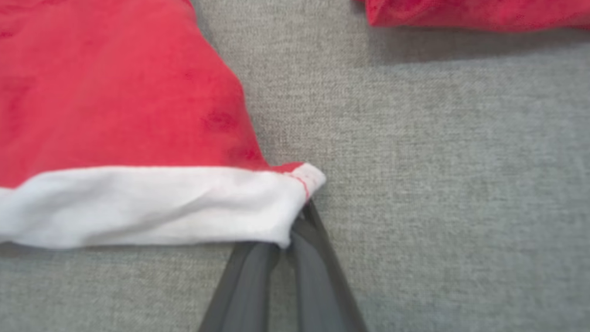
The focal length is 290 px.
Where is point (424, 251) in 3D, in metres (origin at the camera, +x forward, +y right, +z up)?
(0.084, 0.036, -0.024)

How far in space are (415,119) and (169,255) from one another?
8.9 centimetres

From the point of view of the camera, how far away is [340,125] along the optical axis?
9.7 centimetres

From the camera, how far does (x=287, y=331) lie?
81 millimetres

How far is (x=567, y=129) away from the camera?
0.090 metres

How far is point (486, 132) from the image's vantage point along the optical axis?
92 millimetres

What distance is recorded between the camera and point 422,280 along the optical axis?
82 mm

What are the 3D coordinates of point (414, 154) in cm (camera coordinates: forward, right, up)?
(9.1, 3.6, 0.3)

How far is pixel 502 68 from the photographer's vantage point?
3.85 inches

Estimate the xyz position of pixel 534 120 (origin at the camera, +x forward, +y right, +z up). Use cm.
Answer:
(9.2, 7.3, 1.4)

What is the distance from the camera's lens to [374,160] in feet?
0.302

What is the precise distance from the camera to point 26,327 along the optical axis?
0.089m

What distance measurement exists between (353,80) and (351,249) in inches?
2.21

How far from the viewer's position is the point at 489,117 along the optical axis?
0.093 meters

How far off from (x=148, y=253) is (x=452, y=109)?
0.354ft

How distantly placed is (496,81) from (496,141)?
0.021 metres

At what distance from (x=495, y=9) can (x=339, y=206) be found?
70 mm

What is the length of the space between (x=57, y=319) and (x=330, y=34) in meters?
0.138
